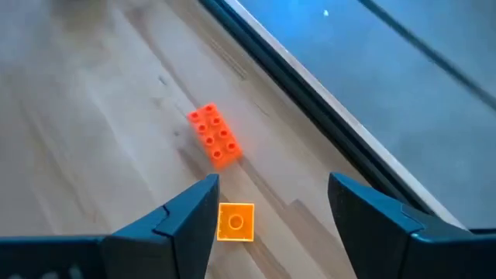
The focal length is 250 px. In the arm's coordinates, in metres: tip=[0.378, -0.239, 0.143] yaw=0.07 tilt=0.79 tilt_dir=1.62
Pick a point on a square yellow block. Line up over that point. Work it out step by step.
Square yellow block: pixel (236, 213)
Where the gripper would land: (260, 222)
Error right in the image: about -0.023 m
Error up in the image: about 0.006 m
Image right, in the arm's axes = (cos(yaw), sin(yaw)) = (cos(0.07), sin(0.07)) = (0.998, 0.070)
Image up, in the arm's axes = (-sin(yaw), cos(yaw)) = (-0.070, 0.998)
Move = error right * image right + error up * image up = -0.023 * (0.998, 0.070) + 0.006 * (-0.070, 0.998) = (-0.023, 0.004) m
Goal = tip + move = (0.378, -0.239) + (-0.023, 0.004) = (0.355, -0.235) m
Distance to move = sqrt((-0.023)^2 + 0.004^2) = 0.023 m
Lined up before the move (within 0.02 m)? 0.023 >= 0.02, so no
